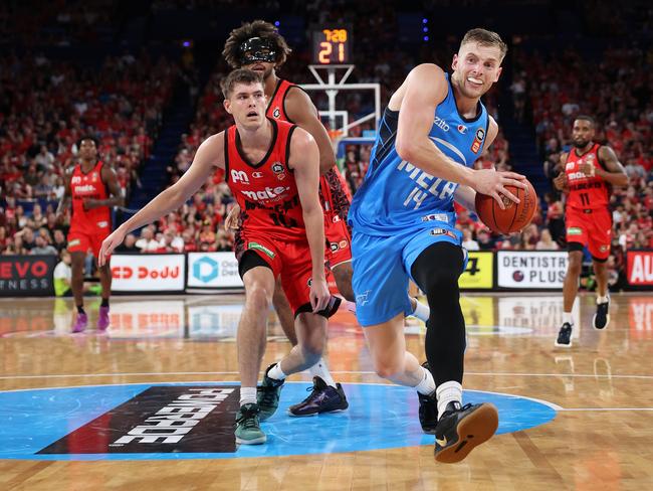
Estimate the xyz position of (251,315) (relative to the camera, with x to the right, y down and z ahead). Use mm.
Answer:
(-386, 360, 4809)

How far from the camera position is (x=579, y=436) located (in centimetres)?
466

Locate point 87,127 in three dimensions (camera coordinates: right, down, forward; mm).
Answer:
(-5763, -2851, 22547)

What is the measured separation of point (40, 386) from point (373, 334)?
316 cm

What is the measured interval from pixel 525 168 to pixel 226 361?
51.2 feet

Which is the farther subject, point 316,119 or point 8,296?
point 8,296

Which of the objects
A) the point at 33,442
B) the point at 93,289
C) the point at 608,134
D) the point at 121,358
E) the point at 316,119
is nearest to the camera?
the point at 33,442

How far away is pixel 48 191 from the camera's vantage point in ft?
64.6

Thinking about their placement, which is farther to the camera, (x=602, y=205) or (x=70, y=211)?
(x=70, y=211)

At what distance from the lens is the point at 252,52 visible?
5.55m

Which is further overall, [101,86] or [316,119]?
[101,86]

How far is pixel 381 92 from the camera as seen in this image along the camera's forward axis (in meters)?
23.3

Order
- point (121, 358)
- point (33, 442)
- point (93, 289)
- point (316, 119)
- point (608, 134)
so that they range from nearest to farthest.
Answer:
point (33, 442), point (316, 119), point (121, 358), point (93, 289), point (608, 134)

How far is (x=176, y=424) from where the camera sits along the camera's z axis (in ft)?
16.5

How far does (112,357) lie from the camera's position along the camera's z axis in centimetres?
818

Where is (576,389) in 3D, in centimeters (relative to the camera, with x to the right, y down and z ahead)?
(164, 95, 614)

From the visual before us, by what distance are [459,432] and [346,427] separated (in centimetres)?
170

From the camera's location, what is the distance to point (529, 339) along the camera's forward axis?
930cm

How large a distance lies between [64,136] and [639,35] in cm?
1560

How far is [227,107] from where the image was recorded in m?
4.93

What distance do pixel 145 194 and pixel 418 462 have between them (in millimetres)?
17781

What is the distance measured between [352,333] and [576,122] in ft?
10.5

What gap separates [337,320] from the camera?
39.1 feet
